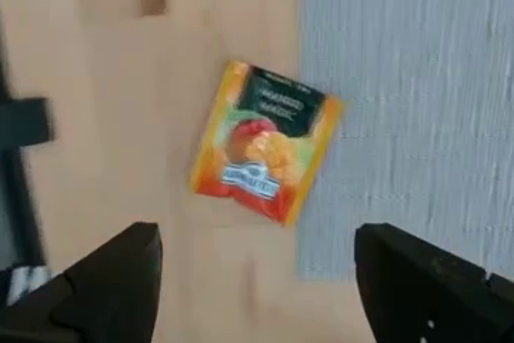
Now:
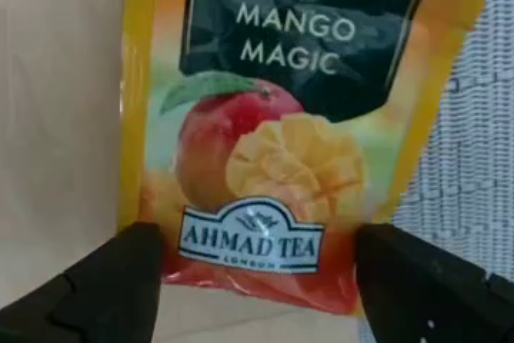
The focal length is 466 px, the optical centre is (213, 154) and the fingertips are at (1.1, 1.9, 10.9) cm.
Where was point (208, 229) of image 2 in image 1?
[234, 171]
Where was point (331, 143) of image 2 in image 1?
[286, 144]
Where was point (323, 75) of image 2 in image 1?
[288, 119]
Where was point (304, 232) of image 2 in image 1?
[271, 182]
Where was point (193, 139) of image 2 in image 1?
[235, 134]
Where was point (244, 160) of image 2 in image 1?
[253, 146]
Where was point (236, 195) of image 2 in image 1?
[249, 158]
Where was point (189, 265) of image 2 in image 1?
[224, 186]
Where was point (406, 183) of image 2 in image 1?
[312, 168]
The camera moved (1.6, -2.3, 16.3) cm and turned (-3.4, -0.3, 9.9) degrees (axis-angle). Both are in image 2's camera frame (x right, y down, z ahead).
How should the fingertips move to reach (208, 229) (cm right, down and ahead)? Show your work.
Same point in image 1: (234, 171)
Lens distortion: small
Corrected for the turn = (234, 171) rotated by (3.4, 0.3, -9.9) degrees = (237, 139)
Parallax in y = 139 − 229 = -90 px
Pixels from centre = 139 − 154 = -15 px
Depth = (focal length × move down − pixels from centre × move ahead) / parallax = (466 × (-2.3) − (-15) × 16.3) / (-90) = (-1071.8 − (-244.5)) / (-90) = -827.3 / (-90) = 9.2 cm
Right of the camera = (x − centre x) × depth / focal length = (208 − 213) × 9.2 / 466 = -0.1 cm
Down from the camera = (y − centre y) × depth / focal length = (229 − 154) × 9.2 / 466 = 1.5 cm
From the fingertips = (right, down, depth) − fingertips = (-0.1, 1.5, 9.2) − (1.1, 1.9, 10.9) = (-1.2, -0.4, -1.7) cm
Is that point where the fingertips would close? yes
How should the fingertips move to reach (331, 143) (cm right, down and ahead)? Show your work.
Same point in image 1: (286, 144)
Lens distortion: small
Corrected for the turn = (286, 144) rotated by (3.4, 0.3, -9.9) degrees = (284, 104)
Parallax in x = 284 − 331 = -47 px
Pixels from centre = 284 − 213 = 71 px
Depth = (focal length × move right − pixels from centre × move ahead) / parallax = (466 × 1.6 − 71 × 16.3) / (-47) = (745.6 − 1157.3) / (-47) = -411.7 / (-47) = 8.8 cm
Right of the camera = (x − centre x) × depth / focal length = (331 − 213) × 8.8 / 466 = 2.2 cm
Down from the camera = (y − centre y) × depth / focal length = (143 − 154) × 8.8 / 466 = -0.2 cm
From the fingertips = (right, down, depth) − fingertips = (2.2, -0.2, 8.8) − (1.1, 1.9, 10.9) = (1.1, -2.1, -2.1) cm
Is that point where the fingertips would close? no
